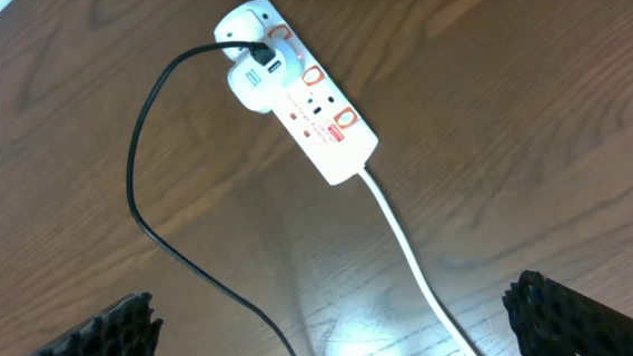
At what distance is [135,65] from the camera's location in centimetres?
41.1

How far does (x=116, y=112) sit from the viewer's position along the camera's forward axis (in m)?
0.417

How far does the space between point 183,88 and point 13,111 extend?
0.222m

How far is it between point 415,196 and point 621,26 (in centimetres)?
24.8

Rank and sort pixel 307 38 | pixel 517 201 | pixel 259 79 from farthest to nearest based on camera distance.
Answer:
1. pixel 307 38
2. pixel 517 201
3. pixel 259 79

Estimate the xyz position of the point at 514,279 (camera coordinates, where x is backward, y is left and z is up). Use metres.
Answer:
(-0.357, -0.198, -0.102)

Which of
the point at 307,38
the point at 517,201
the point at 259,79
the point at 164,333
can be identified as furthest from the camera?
the point at 164,333

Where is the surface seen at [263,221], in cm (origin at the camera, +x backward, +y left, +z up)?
(-39.4, 5.8, -4.8)

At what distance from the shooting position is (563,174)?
348 mm

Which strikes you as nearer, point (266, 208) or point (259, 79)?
point (259, 79)

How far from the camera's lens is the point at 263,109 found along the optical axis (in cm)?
34.5

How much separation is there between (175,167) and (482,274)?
0.348m

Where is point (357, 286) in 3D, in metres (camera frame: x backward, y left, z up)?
(-0.381, -0.044, -0.115)

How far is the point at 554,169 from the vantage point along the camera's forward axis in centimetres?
34.9

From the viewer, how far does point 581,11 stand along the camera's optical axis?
34.3cm

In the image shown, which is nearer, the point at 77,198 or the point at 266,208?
the point at 266,208

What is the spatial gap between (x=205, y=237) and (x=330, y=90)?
0.212 meters

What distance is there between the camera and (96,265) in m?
0.427

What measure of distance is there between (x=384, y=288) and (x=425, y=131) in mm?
168

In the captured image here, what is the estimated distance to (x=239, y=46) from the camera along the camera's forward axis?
343 millimetres

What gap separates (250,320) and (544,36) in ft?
1.383

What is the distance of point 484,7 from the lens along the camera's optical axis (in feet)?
1.169

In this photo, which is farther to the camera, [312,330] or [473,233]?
[312,330]
